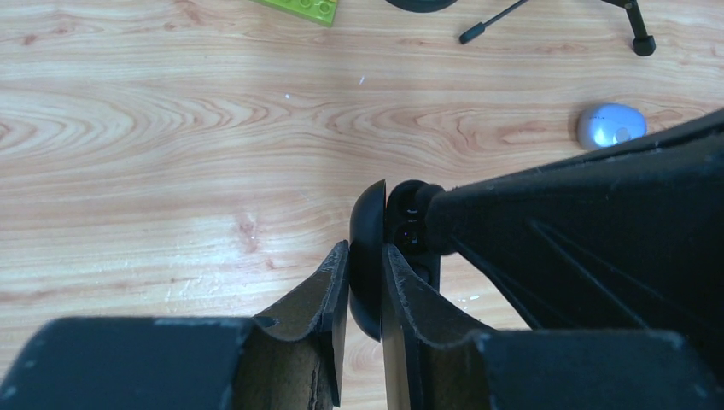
Which is farther out, the spot at pixel (x=623, y=312) or the spot at pixel (x=28, y=132)?
a: the spot at pixel (x=623, y=312)
b: the spot at pixel (x=28, y=132)
b: the spot at pixel (x=28, y=132)

Give the depth of the spot at pixel (x=157, y=65) relative to the camera.
a: 15.4 cm
b: 8.3 cm
c: 28.5 cm
d: 4.5 cm
c: 28.5 cm

Let me know whether the spot at pixel (x=354, y=261) is farther from the camera than 9 cm.
a: Yes
b: No
a: Yes

